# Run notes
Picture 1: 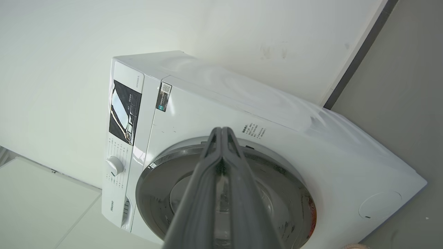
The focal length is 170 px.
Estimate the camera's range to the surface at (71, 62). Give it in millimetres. approx. 983 mm
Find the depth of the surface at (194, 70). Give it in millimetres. approx. 532 mm
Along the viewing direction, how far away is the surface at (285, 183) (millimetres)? approx. 375 mm
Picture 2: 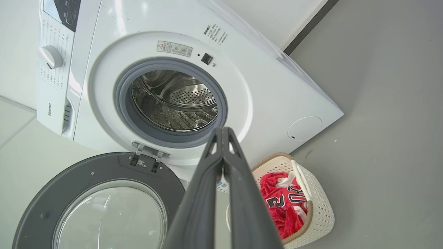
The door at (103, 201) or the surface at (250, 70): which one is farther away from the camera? the door at (103, 201)
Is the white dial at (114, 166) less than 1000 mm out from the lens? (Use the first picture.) yes
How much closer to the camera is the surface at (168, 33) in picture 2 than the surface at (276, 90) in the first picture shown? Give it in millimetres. 386 mm
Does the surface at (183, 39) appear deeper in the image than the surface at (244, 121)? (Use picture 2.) no
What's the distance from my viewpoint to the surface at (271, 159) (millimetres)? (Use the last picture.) approx. 568 mm
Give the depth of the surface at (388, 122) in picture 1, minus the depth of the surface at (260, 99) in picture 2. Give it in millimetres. 105 mm
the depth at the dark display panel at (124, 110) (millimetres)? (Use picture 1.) approx. 419 mm
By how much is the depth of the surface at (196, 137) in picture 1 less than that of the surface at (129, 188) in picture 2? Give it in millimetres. 140 mm
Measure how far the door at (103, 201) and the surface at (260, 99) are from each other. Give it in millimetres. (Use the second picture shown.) approx. 554 mm
